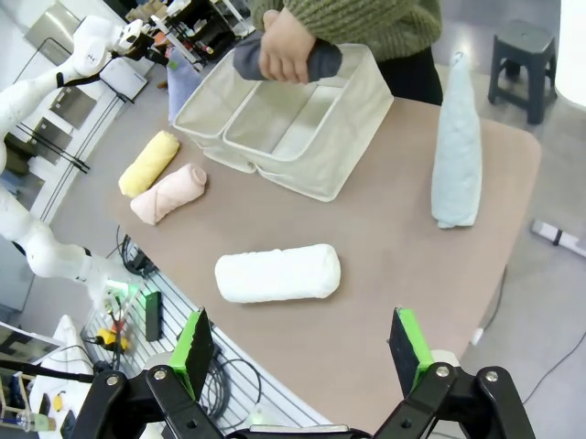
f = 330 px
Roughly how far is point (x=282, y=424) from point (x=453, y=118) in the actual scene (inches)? 27.0 in.
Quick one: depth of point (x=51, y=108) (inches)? 122.2 in.
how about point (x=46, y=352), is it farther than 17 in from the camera Yes.
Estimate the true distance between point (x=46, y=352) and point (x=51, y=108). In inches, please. 143.8 in.
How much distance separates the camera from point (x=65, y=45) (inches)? 118.0 in.
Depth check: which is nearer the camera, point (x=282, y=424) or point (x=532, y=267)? Point (x=282, y=424).
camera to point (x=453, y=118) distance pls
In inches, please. 16.4 in.
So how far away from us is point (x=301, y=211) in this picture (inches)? 25.5 in.
